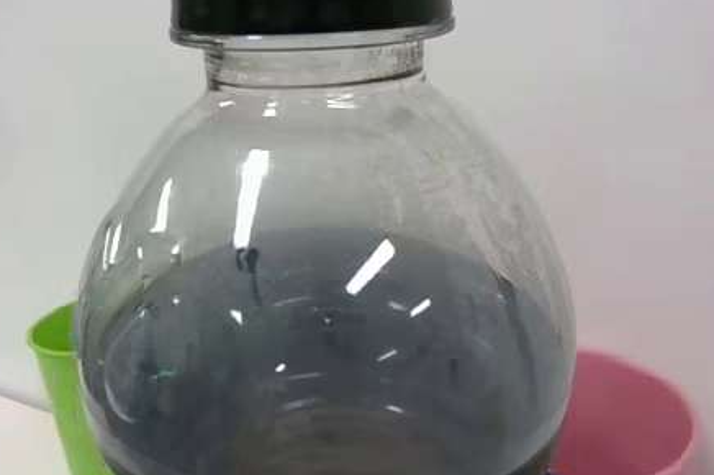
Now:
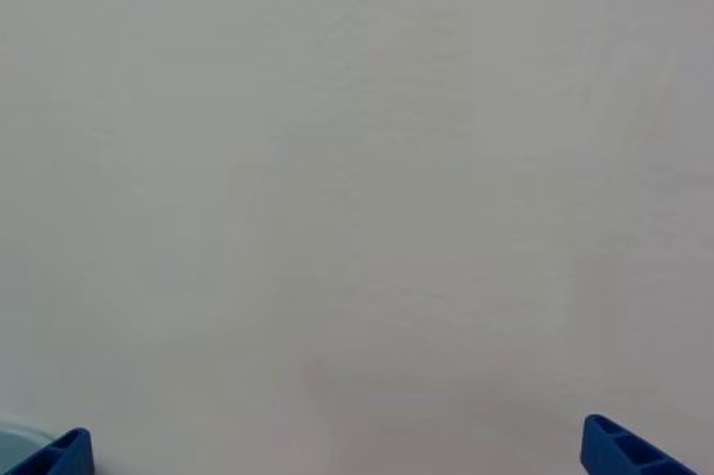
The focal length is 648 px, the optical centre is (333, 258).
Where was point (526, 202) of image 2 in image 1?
[623, 157]
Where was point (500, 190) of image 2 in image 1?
[610, 151]
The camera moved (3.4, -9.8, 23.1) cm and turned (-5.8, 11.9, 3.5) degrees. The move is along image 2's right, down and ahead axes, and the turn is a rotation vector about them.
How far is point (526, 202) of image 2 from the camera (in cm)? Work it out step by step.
In image 1: (623, 157)
Lens distortion: small
With the camera's turn undone = (623, 157) rotated by (5.8, -11.9, -3.5) degrees = (469, 84)
Disparity in y = 84 - 202 = -118 px
Pixels from centre = 84 - 258 = -174 px
Depth = (focal length * move down - pixels from centre * move ahead) / disparity = (648 * (-9.8) - (-174) * 23.1) / (-118) = (-6350.4 - (-4019.4)) / (-118) = -2331 / (-118) = 19.8 cm
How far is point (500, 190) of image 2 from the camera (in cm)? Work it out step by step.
In image 1: (610, 151)
Lens distortion: small
With the camera's turn undone = (610, 151) rotated by (5.8, -11.9, -3.5) degrees = (458, 79)
Disparity in y = 79 - 190 = -111 px
Pixels from centre = 79 - 258 = -179 px
Depth = (focal length * move down - pixels from centre * move ahead) / disparity = (648 * (-9.8) - (-179) * 23.1) / (-111) = (-6350.4 - (-4134.9)) / (-111) = -2215.5 / (-111) = 20.0 cm
